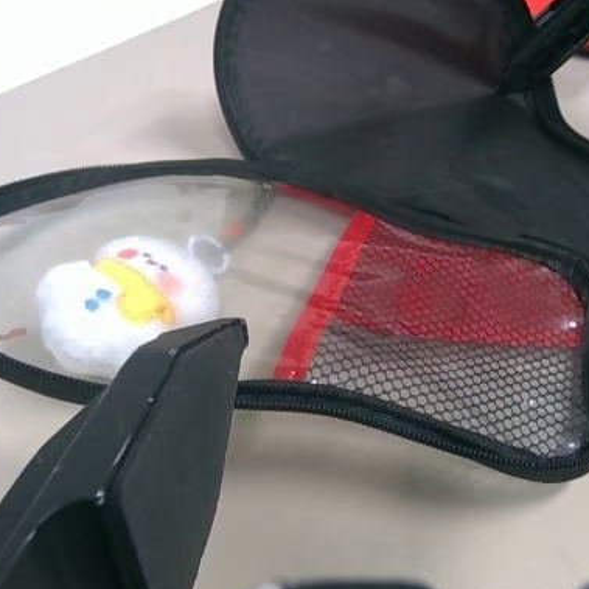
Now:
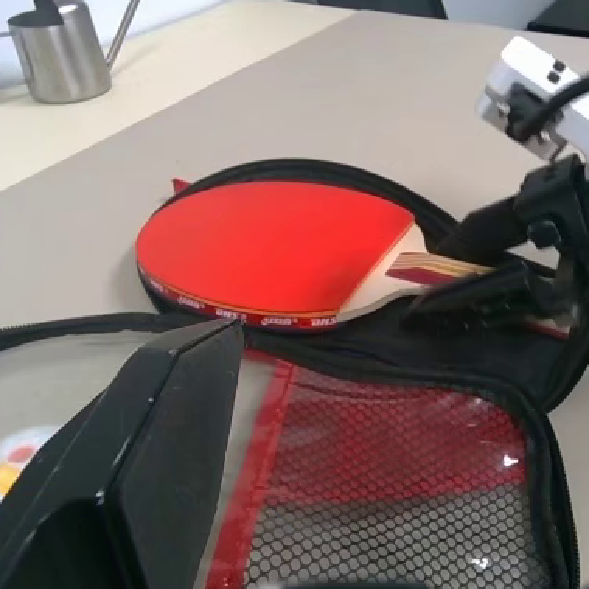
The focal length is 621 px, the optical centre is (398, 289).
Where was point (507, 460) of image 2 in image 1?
[565, 325]
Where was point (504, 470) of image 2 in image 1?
[561, 332]
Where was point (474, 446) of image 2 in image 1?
[535, 308]
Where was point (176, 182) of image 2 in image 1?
hidden
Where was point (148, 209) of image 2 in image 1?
hidden
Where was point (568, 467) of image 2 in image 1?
out of view
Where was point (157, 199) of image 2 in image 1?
hidden
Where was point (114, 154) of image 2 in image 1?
[202, 27]
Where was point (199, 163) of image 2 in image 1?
hidden
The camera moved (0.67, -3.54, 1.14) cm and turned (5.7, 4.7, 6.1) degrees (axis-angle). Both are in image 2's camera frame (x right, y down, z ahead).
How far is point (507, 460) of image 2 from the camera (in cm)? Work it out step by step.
Same point in image 1: (565, 325)
Lens distortion: small
With the camera's turn undone = (565, 325) rotated by (-5.7, -4.7, -6.1) degrees = (519, 371)
Parallax in y = 371 - 460 = -89 px
Pixels from centre = 371 - 289 = 82 px
Depth = (focal length * move down - pixels from centre * move ahead) / parallax = (621 * (-3.54) - 82 * 1.14) / (-89) = (-2198.34 - 93.48) / (-89) = -2291.82 / (-89) = 25.8 cm
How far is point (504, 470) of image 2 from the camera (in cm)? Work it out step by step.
Same point in image 1: (561, 332)
Lens distortion: small
With the camera's turn undone = (561, 332) rotated by (-5.7, -4.7, -6.1) degrees = (516, 378)
Parallax in y = 378 - 470 = -92 px
Pixels from centre = 378 - 289 = 89 px
Depth = (focal length * move down - pixels from centre * move ahead) / parallax = (621 * (-3.54) - 89 * 1.14) / (-92) = (-2198.34 - 101.46) / (-92) = -2299.8 / (-92) = 25.0 cm
